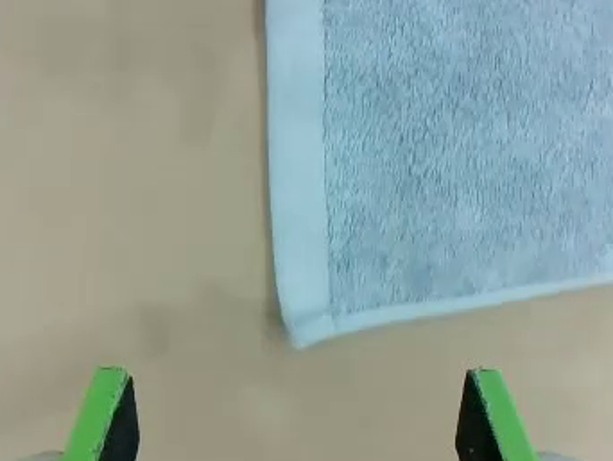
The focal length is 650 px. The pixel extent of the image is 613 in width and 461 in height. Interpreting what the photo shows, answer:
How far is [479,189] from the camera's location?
231 mm

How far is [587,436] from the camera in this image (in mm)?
296

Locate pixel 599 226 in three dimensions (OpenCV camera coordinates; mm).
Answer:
(122, -1, 251)

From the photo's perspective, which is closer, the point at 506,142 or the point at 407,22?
the point at 407,22

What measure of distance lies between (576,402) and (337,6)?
21.2 centimetres

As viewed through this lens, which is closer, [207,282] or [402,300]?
[207,282]

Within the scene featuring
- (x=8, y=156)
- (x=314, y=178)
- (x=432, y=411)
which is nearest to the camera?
(x=8, y=156)

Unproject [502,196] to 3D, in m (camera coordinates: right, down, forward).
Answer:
(0.073, -0.013, 0.234)

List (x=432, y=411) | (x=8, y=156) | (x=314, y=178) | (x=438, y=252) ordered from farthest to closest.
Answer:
(x=432, y=411), (x=438, y=252), (x=314, y=178), (x=8, y=156)

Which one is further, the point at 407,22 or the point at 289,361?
the point at 289,361

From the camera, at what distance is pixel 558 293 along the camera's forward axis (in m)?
0.258

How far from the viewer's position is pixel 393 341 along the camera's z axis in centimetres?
24.5

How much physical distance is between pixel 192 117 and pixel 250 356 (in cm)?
8.9

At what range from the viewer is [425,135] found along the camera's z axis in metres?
0.219

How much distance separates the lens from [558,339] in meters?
0.267

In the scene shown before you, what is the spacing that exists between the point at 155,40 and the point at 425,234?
0.379 feet

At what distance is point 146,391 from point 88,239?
0.204 feet

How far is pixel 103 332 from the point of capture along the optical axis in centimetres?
21.6

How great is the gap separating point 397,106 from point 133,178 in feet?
0.294

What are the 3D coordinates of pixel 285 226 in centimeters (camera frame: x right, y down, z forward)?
(-0.7, -0.1, 21.8)

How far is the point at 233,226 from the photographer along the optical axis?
21.4cm

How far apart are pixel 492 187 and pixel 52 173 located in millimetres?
153

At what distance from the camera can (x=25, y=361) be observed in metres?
0.212
